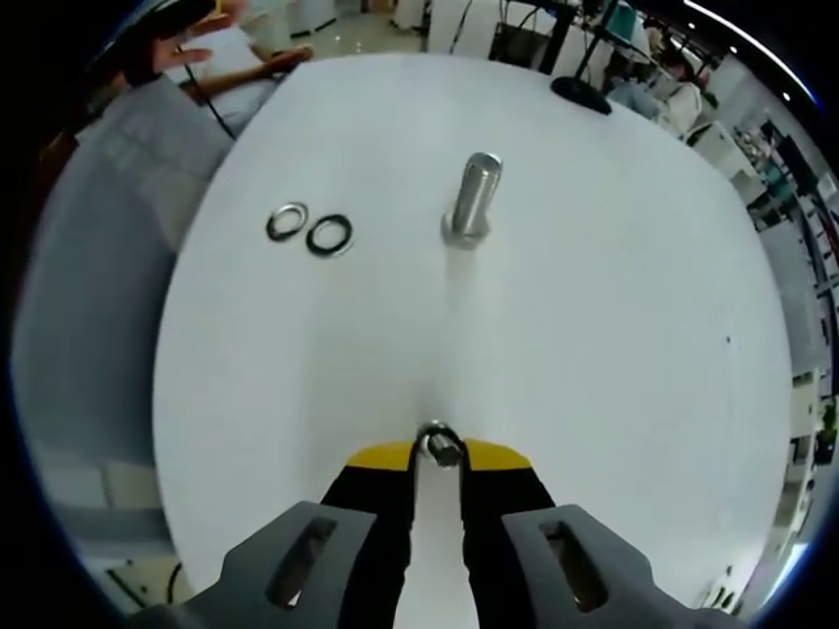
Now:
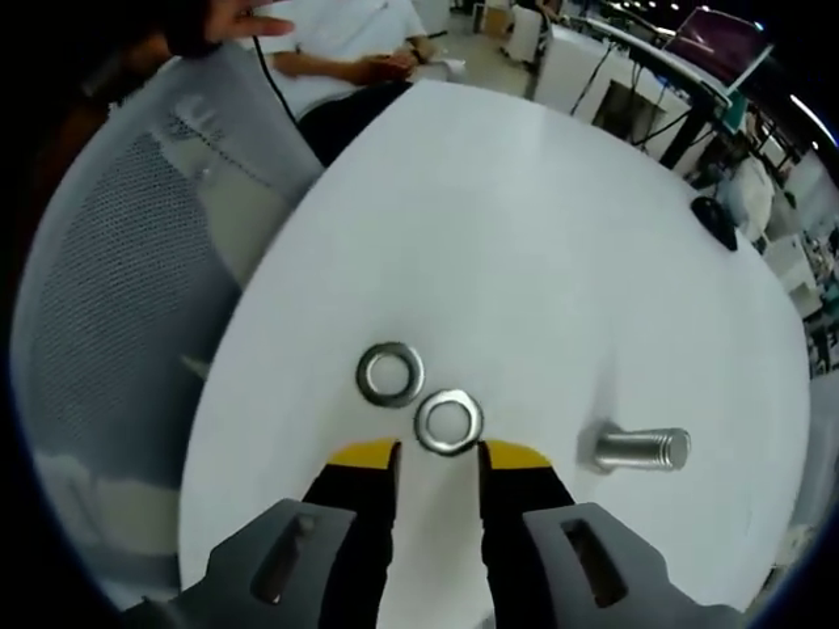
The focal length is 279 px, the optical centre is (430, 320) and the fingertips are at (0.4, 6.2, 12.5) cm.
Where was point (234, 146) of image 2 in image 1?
[167, 149]
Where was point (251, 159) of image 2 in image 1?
[181, 157]
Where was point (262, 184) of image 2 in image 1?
[190, 170]
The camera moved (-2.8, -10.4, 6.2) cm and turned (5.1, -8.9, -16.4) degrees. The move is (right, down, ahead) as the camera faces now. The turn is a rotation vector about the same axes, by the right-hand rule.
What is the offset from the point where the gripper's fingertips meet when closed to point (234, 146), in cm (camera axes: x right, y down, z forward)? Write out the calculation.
Same point in image 1: (167, 149)
Lens distortion: too large to triangulate
Depth by eye ≈ 13.3 cm
Right of the camera ≈ -14.2 cm
Down from the camera ≈ -12.6 cm
From the fingertips = (right, down, depth) - fingertips = (-14.2, -12.6, 13.3) - (0.4, 6.2, 12.5) = (-14.6, -18.8, 0.8) cm
Between the fingers? no
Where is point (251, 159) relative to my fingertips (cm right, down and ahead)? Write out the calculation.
Same point in image 1: (181, 157)
Lens distortion: too large to triangulate
Depth by eye ≈ 15.0 cm
Right of the camera ≈ -13.5 cm
Down from the camera ≈ -12.1 cm
From the fingertips = (right, down, depth) - fingertips = (-13.5, -12.1, 15.0) - (0.4, 6.2, 12.5) = (-13.9, -18.3, 2.5) cm
Between the fingers? no
